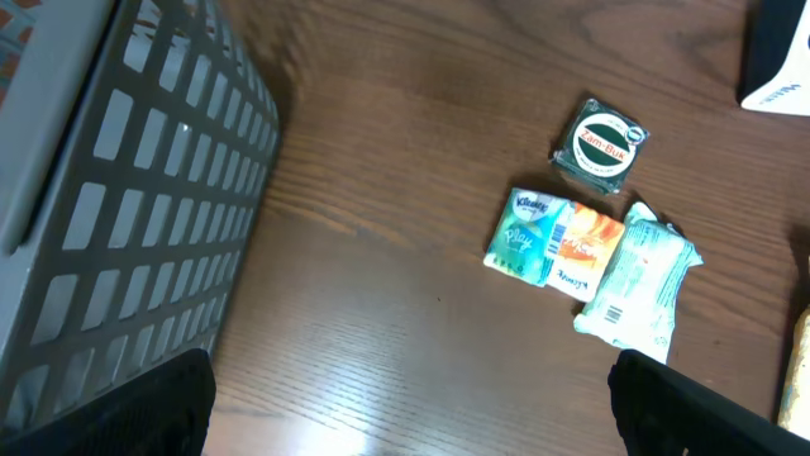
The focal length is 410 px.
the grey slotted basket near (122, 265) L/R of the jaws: Left
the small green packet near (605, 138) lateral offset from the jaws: Right 17.3 cm
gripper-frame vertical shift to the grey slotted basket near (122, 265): Down 2.7 cm
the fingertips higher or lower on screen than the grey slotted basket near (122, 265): Lower
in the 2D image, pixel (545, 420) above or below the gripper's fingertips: Below
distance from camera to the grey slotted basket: 18.9 cm
